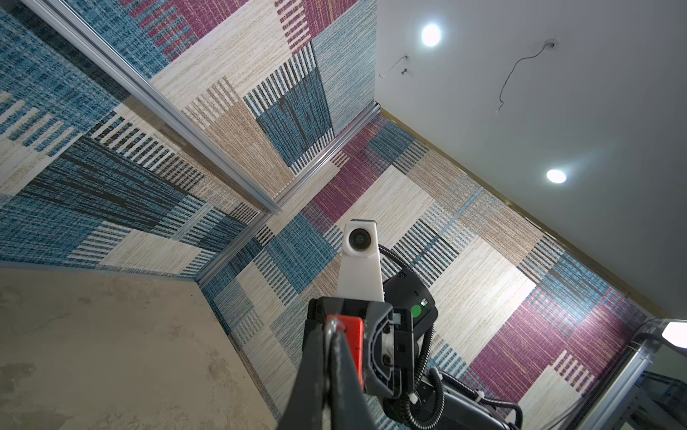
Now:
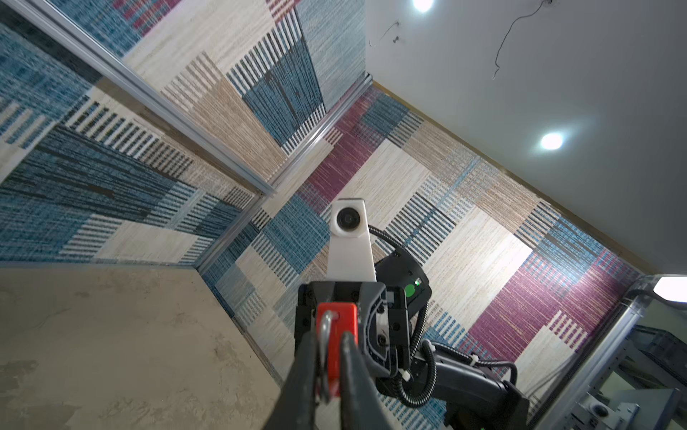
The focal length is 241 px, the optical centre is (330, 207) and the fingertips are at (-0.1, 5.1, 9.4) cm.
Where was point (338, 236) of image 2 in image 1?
[350, 255]
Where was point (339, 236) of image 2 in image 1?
[350, 255]
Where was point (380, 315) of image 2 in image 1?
[386, 335]
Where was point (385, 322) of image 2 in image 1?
[391, 342]
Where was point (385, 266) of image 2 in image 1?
[391, 285]
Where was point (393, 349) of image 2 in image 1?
[397, 371]
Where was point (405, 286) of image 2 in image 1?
[411, 307]
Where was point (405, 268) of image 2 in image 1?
[411, 288]
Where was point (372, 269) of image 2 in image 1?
[380, 289]
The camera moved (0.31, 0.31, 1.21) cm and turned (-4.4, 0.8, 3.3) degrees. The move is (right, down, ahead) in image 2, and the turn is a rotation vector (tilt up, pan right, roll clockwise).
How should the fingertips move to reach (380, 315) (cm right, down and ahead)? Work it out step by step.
Match in image 1: (386, 335)
Lens distortion: small
Without the rotation = (386, 335) rotated by (4.4, -0.8, -3.3) degrees = (387, 309)
Shift in x = 387 - 380 = 7 px, too small to triangulate
Estimated depth ≈ 20.3 cm
Right of the camera ≈ 4.3 cm
Down from the camera ≈ 8.5 cm
Offset = (right, down, depth) - fingertips = (4.3, 8.5, 20.3) - (-0.1, 5.1, 9.4) = (4.4, 3.4, 10.9) cm
Between the fingers? no
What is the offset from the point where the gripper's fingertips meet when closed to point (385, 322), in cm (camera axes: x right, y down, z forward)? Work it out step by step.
Match in image 1: (391, 342)
Lens distortion: small
Without the rotation = (391, 342) rotated by (4.4, -0.8, -3.3) degrees = (392, 315)
Shift in x = 392 - 385 = 7 px, too small to triangulate
Estimated depth ≈ 20.4 cm
Right of the camera ≈ 4.7 cm
Down from the camera ≈ 9.1 cm
Offset = (right, down, depth) - fingertips = (4.7, 9.1, 20.4) - (-0.1, 5.1, 9.4) = (4.8, 4.0, 11.0) cm
Between the fingers? no
